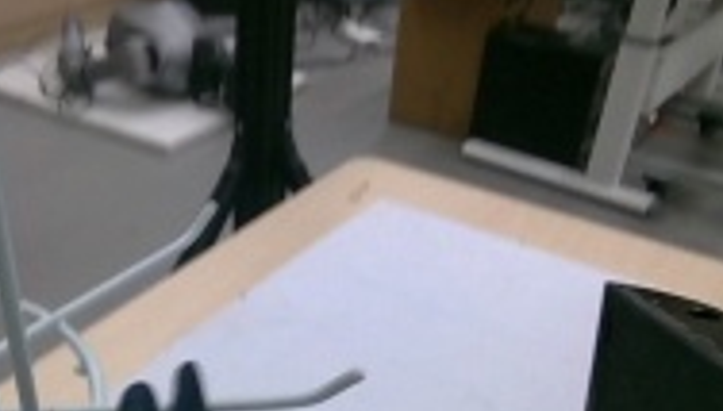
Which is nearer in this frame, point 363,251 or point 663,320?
point 663,320

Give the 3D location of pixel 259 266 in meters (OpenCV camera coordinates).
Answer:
(-0.079, 0.047, 0.636)

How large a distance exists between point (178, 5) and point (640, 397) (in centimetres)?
256.2

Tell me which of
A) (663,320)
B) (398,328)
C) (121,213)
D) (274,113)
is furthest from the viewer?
(121,213)

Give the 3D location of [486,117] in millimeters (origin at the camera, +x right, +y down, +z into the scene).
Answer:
(322, -232, 2384)

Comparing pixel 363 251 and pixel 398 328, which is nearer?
pixel 398 328

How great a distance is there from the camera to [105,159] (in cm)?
222.5

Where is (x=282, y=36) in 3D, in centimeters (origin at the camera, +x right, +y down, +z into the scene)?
(-14.5, -29.8, 151.6)

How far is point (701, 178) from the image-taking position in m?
2.338

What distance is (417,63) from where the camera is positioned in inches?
96.96

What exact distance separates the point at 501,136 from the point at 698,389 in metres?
2.323

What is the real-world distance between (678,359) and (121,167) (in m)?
2.205

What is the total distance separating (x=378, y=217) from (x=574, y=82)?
64.08 inches

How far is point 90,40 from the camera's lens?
9.293ft

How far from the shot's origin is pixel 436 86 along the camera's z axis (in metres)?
2.462

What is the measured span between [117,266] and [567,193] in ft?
3.881

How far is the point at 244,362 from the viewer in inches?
20.31

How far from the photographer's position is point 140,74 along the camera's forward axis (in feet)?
8.044

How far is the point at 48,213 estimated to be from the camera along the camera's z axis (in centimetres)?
193.3

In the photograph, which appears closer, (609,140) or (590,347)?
(590,347)

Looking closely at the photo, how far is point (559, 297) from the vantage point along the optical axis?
622 mm

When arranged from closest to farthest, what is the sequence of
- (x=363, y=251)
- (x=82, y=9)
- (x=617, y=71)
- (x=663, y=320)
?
(x=663, y=320)
(x=363, y=251)
(x=617, y=71)
(x=82, y=9)

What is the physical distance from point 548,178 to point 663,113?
639 mm
